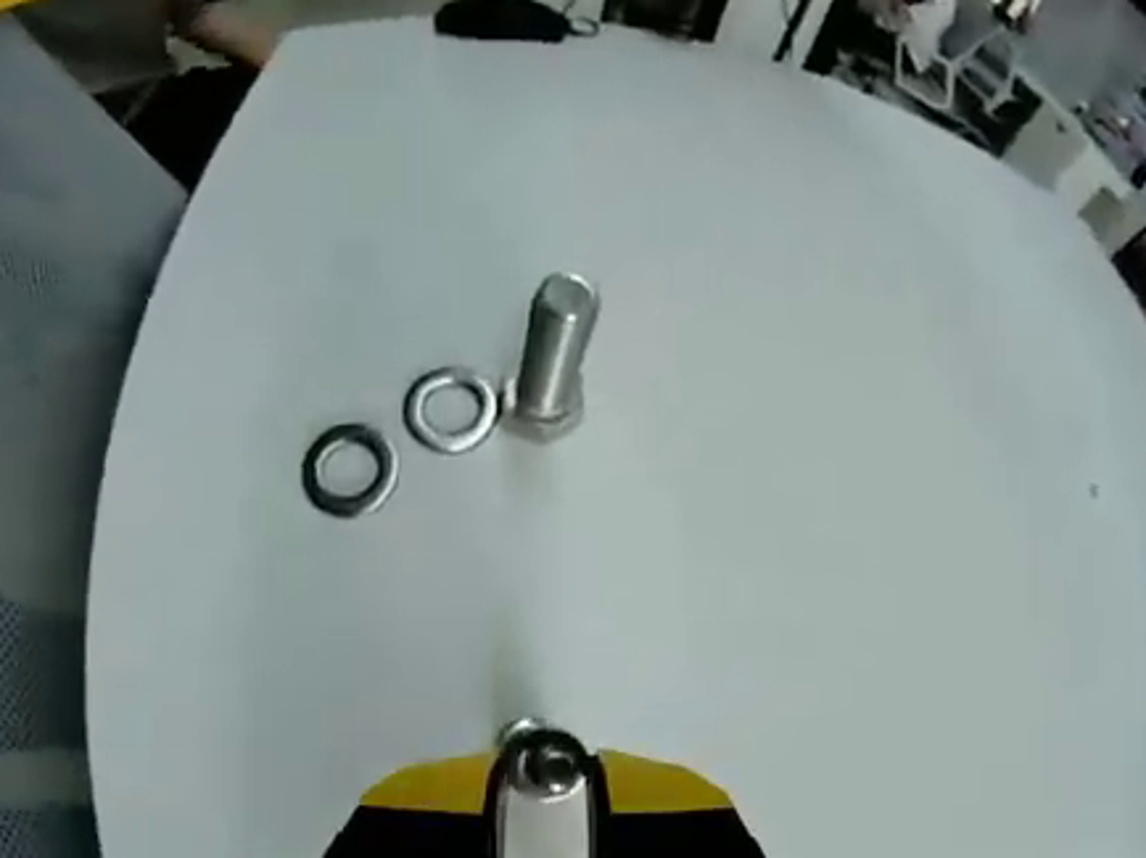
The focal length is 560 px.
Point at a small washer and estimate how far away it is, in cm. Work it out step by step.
Position in the image: (447, 378)
Opposite edges: (405, 410), (497, 410)
Size in pixels = 497 - 405 = 92 px
True size: about 3.5 cm
Depth = focal length * true size / size in pixels = 560 * 3.5 / 92 = 21.3 cm
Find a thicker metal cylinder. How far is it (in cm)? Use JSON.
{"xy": [547, 392], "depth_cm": 18.4}
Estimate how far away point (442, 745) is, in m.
0.166
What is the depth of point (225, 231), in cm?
23.3
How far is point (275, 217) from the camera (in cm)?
23.8
